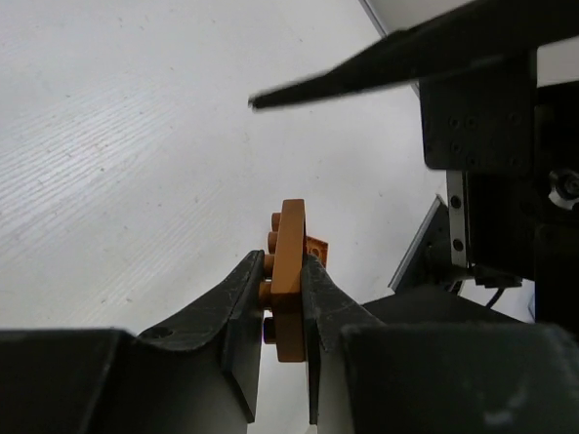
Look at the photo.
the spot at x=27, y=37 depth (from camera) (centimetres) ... 29.6
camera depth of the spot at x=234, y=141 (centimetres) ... 39.2
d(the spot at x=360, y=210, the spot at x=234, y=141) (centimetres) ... 18.7
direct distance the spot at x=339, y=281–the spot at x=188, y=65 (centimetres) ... 27.9
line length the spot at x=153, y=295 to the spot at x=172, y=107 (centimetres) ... 17.3
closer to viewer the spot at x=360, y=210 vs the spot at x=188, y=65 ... spot at x=188, y=65
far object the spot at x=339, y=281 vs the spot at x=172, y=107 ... spot at x=339, y=281
